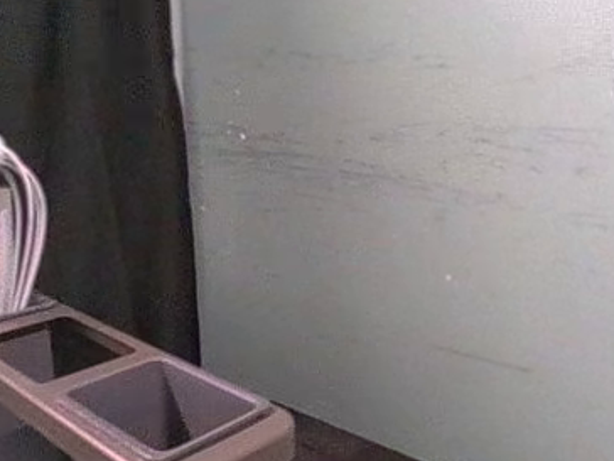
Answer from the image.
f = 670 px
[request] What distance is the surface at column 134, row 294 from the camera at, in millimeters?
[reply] Looks like 991 millimeters.
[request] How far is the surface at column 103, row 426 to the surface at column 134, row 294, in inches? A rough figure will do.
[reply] 32 inches or so.
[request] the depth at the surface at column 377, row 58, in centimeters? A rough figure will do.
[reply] About 77 centimeters.
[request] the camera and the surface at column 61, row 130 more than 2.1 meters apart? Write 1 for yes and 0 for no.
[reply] 0
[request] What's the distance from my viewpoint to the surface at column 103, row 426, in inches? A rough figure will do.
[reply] It's about 8 inches away.
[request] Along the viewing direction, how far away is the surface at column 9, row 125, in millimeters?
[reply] Its depth is about 869 millimeters.
